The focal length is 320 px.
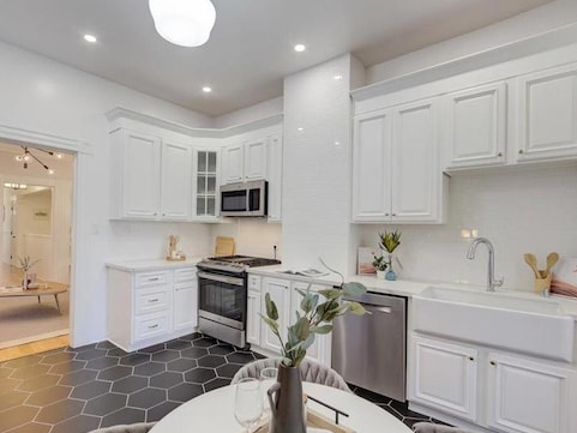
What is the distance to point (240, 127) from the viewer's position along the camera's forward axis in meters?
4.25

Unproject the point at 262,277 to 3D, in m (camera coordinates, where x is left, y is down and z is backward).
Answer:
(0.29, 0.66, -3.39)

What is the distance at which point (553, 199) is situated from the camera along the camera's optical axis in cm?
260

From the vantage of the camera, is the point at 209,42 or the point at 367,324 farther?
the point at 209,42

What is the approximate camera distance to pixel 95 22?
2.79 meters

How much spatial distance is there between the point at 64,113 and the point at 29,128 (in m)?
0.41

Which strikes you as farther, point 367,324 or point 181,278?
point 181,278

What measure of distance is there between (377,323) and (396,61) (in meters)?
2.65

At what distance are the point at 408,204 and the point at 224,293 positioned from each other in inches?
86.8

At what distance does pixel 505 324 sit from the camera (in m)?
2.09

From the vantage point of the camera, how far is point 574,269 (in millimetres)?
2401

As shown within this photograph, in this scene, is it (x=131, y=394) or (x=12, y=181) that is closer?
(x=131, y=394)

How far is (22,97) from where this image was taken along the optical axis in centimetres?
315

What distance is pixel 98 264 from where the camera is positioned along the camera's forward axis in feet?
12.0

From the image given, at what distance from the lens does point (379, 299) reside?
2.61 m

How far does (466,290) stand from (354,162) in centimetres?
151

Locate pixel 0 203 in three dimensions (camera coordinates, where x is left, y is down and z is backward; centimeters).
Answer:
(541, -24, -566)

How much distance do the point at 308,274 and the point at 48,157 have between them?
6000mm

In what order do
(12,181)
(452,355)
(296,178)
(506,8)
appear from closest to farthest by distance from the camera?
1. (452,355)
2. (506,8)
3. (296,178)
4. (12,181)

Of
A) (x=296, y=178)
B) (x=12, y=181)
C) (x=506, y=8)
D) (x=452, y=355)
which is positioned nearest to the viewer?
(x=452, y=355)

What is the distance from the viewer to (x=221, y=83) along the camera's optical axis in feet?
13.2

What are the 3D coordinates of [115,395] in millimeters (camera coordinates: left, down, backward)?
(1430, 1478, -2482)

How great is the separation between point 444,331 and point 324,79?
2.67 meters
